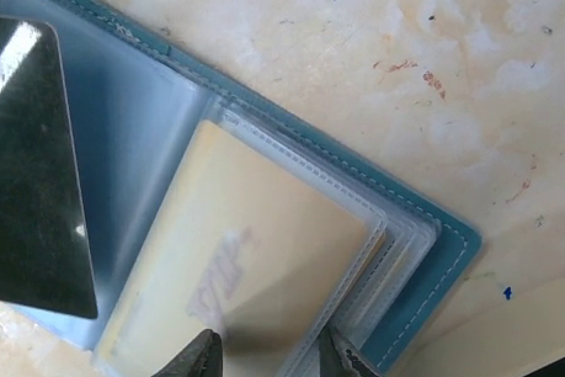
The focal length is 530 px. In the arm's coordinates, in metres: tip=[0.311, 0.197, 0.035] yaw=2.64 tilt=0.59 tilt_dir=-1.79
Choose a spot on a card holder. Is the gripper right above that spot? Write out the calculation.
Card holder: pixel (148, 118)
Going straight down, the gripper lands at: (270, 338)
Offset right in the image ≈ -0.037 m
Offset up in the image ≈ 0.059 m
Image right, in the arm's axes = (cos(yaw), sin(yaw)) = (cos(2.64), sin(2.64)) = (-0.877, 0.481)
Image up, in the arm's axes = (-sin(yaw), cos(yaw)) = (-0.481, -0.877)
Move = offset right · image right + offset up · image up = -0.037 · (-0.877, 0.481) + 0.059 · (-0.481, -0.877) = (0.004, -0.070) m
Goal = tip + move = (0.311, 0.197) + (0.004, -0.070) = (0.315, 0.127) m
Distance to move = √(0.004² + (-0.070)²) = 0.070 m
Lined up (within 0.02 m)? 0.070 ≥ 0.02, so no
